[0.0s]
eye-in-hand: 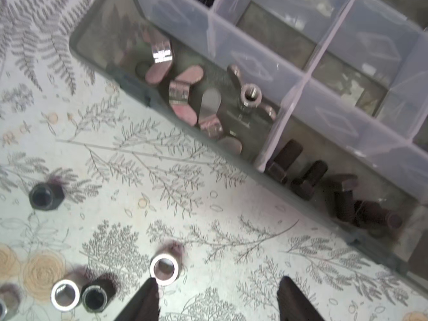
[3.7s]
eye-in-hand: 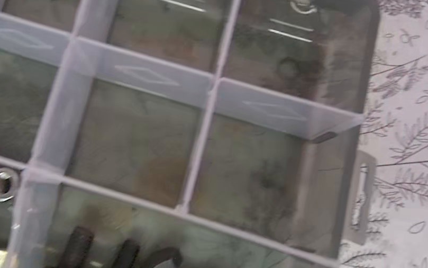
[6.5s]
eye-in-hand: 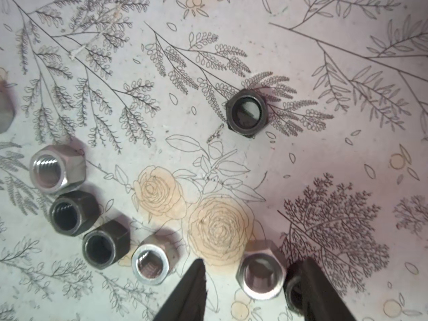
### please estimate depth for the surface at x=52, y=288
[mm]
169 millimeters

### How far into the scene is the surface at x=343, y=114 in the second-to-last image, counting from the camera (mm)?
181 millimeters

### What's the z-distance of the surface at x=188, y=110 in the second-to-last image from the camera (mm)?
227 millimeters

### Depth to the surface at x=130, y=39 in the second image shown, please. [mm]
231 millimeters

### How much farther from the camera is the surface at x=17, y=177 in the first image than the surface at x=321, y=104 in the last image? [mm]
85 millimeters

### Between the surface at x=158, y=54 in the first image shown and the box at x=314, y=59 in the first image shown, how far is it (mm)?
120 millimeters

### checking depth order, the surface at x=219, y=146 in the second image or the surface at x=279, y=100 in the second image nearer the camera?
the surface at x=279, y=100 in the second image

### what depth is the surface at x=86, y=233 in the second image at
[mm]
188 millimeters

